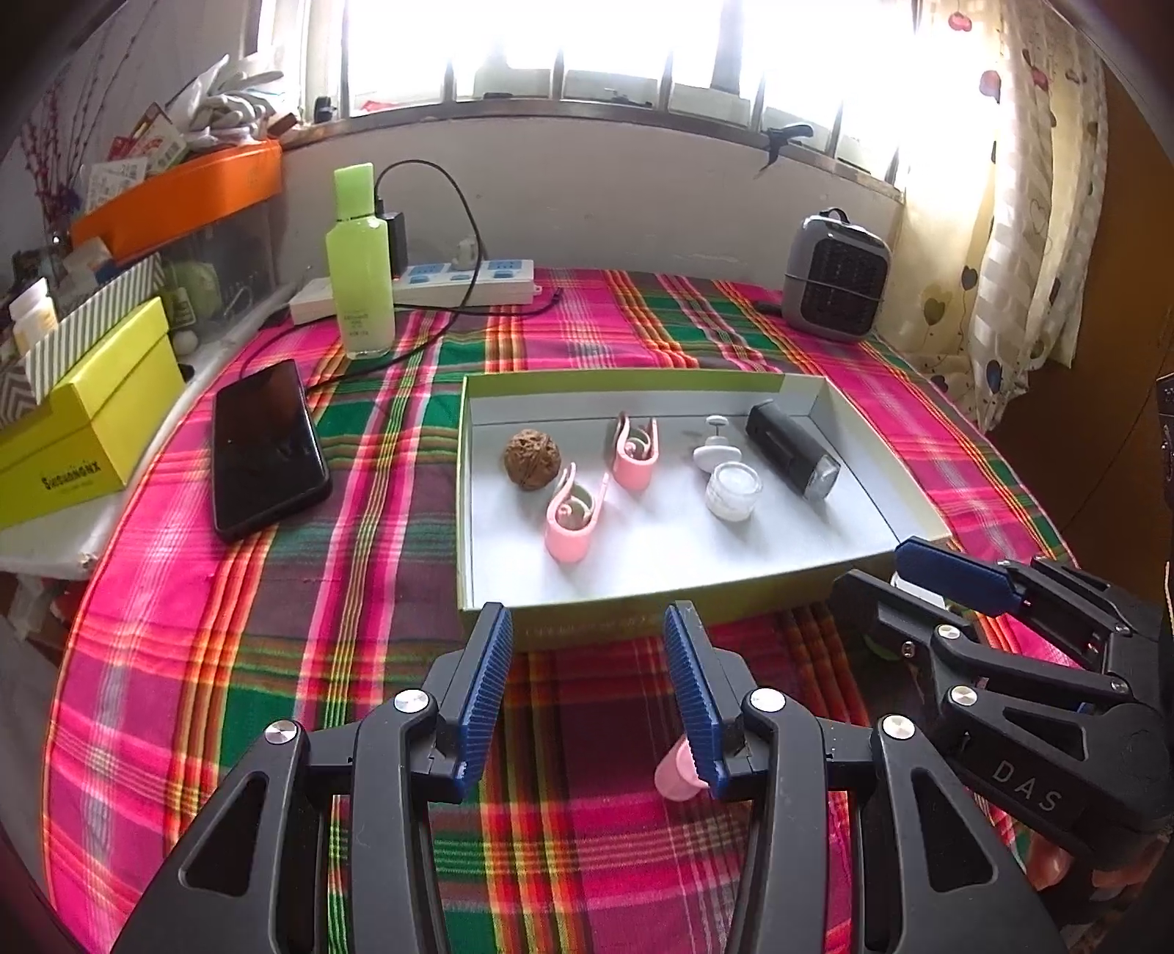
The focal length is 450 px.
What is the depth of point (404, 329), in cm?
35.6
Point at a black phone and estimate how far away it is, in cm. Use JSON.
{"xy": [264, 448], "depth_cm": 22.0}
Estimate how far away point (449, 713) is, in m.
0.074
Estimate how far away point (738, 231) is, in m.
0.546
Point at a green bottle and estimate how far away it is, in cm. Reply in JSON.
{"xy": [359, 257], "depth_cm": 26.0}
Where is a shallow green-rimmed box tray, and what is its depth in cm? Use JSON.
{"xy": [587, 381], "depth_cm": 25.1}
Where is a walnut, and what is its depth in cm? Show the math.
Position in the image: (532, 459)
Endpoints: (514, 434), (548, 484)
Apparent size = √((548 - 514)² + (484 - 434)²) = 60 px
True size ≈ 2.9 cm
Depth = focal length · true size / apparent size = 450 · 2.9 / 60 = 21.8 cm
